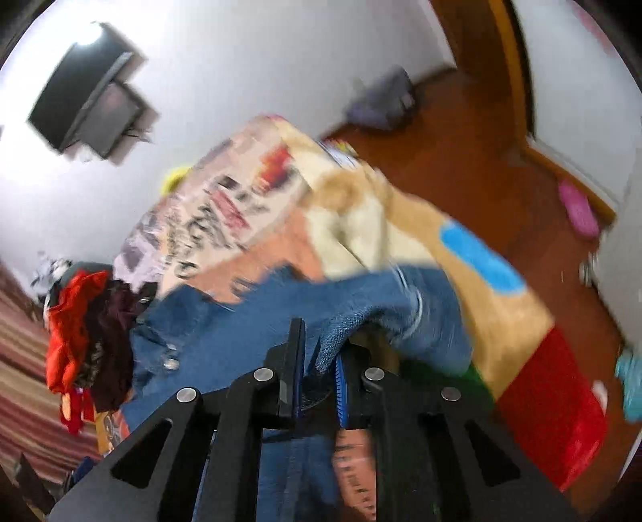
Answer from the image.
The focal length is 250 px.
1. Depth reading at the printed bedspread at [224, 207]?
approx. 0.556 m
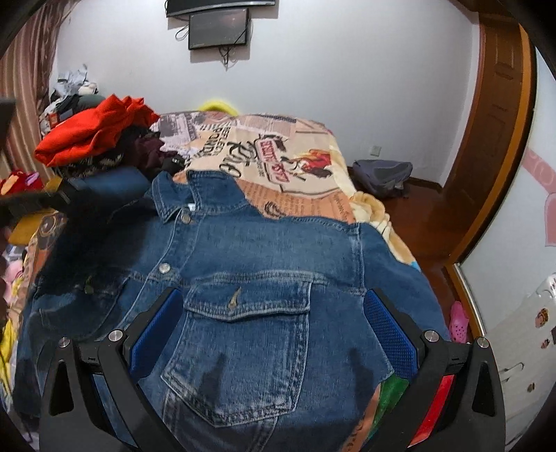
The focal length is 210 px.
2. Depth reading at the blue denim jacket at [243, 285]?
approx. 0.210 m
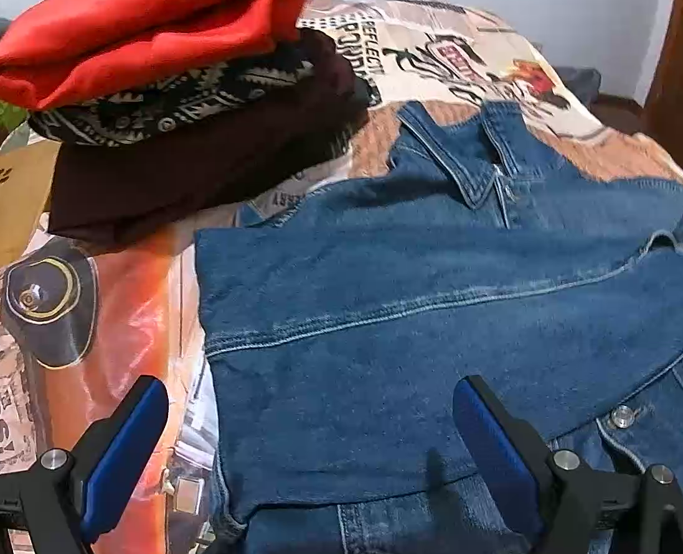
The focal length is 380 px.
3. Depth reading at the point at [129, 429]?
approx. 0.078 m
